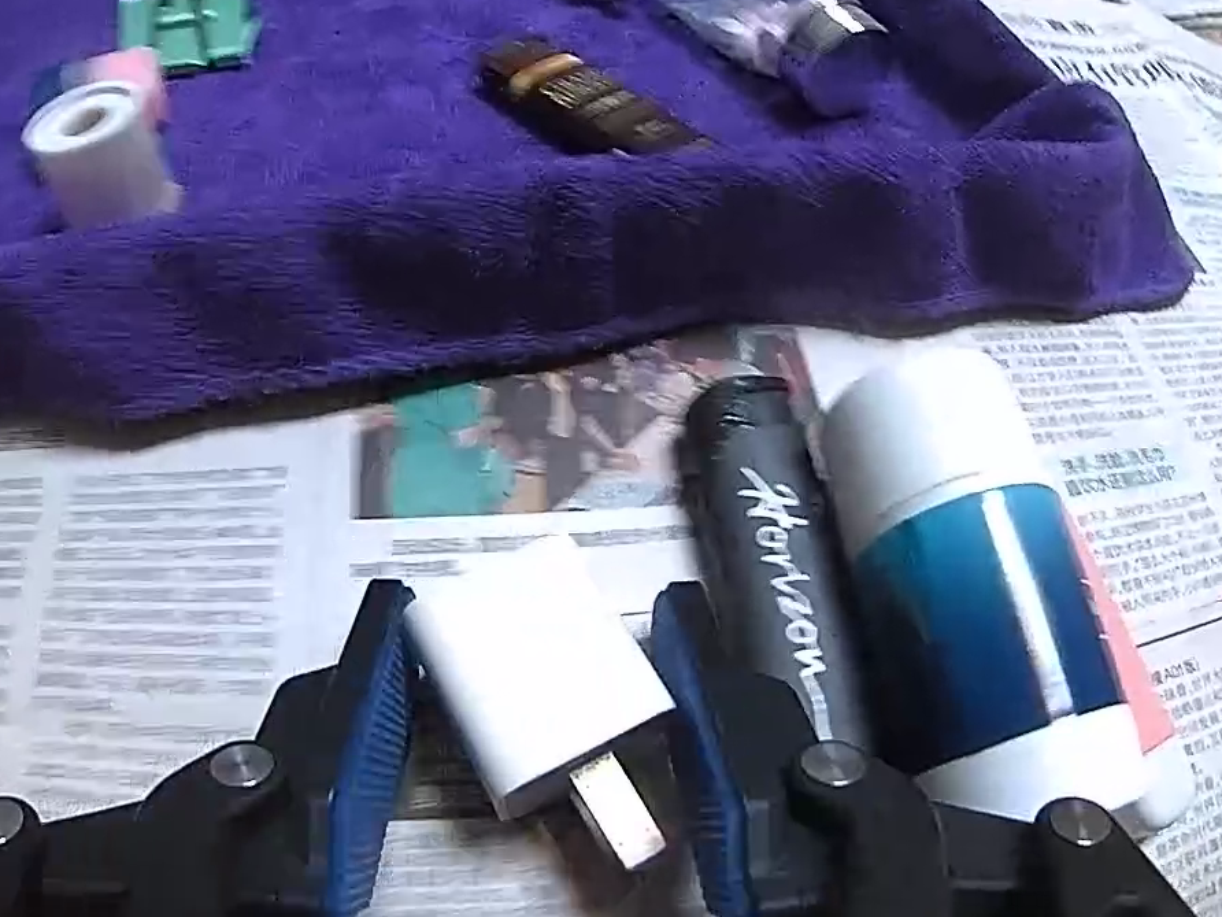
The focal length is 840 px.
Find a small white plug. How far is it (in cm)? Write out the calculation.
Position in the image: (534, 668)
Endpoints: (468, 753), (650, 663)
Size in the image = sqrt((650 - 468)^2 + (753 - 663)^2) = 203 px
Real size: about 2.4 cm
Depth = focal length * real size / size in the image = 840 * 2.4 / 203 = 9.9 cm
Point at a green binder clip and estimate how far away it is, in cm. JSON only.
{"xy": [200, 23], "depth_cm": 21.9}
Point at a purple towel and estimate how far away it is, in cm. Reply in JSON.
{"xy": [376, 222], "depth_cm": 13.7}
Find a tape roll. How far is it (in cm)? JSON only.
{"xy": [93, 141], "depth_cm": 15.6}
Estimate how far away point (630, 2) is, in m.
0.25
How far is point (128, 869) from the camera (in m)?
0.06
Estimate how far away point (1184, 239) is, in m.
0.20
